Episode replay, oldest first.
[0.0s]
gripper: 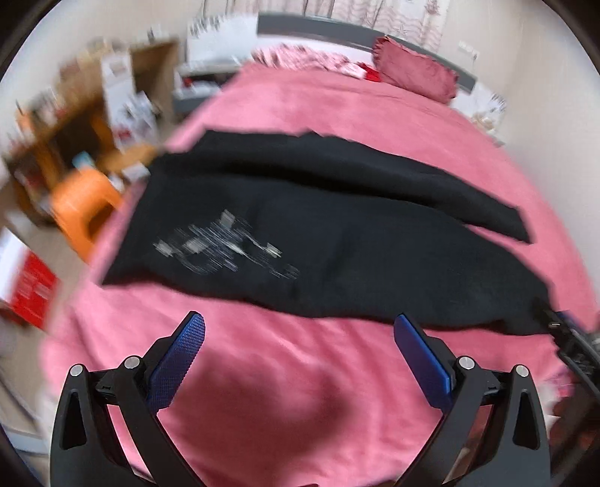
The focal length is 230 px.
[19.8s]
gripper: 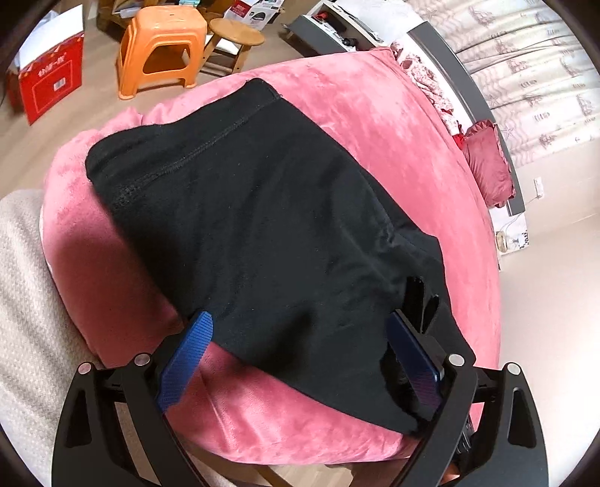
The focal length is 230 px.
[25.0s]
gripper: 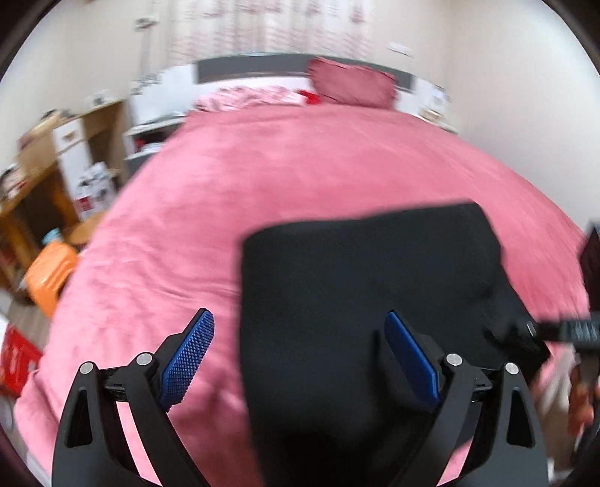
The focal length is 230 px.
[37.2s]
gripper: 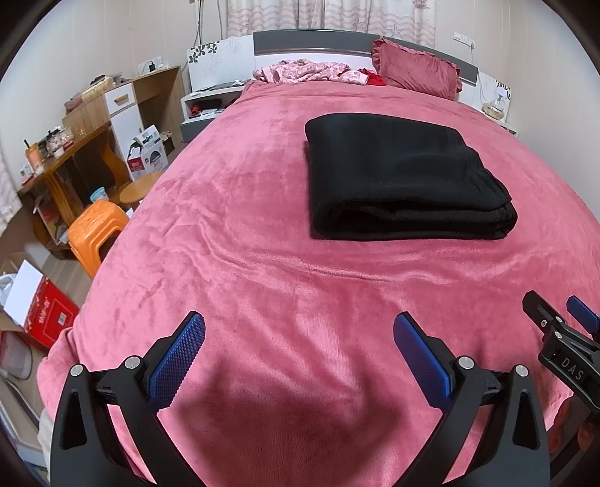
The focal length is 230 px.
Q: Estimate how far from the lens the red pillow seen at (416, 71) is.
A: The camera is 112.7 centimeters from the red pillow seen at (416, 71).
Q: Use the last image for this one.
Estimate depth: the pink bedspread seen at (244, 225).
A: Maybe 26.8 centimeters.
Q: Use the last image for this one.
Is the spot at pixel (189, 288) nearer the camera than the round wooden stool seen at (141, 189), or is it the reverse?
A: The spot at pixel (189, 288) is closer to the camera.
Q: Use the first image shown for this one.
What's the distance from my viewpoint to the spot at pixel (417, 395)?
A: The spot at pixel (417, 395) sits about 18.0 centimeters away.
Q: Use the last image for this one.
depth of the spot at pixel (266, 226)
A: About 26.5 centimeters.
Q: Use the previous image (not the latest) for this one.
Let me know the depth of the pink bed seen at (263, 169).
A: It's 42.9 centimeters away.
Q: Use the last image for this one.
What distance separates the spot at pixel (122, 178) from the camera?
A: Around 101.3 centimeters.
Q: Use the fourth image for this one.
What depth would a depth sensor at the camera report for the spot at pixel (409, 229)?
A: 23.9 centimeters.
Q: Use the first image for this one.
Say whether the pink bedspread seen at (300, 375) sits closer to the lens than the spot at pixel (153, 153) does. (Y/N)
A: Y
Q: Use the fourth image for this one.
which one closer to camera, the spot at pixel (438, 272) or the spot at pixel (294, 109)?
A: The spot at pixel (438, 272).
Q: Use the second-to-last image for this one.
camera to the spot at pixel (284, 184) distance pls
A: That's 38.5 centimeters.
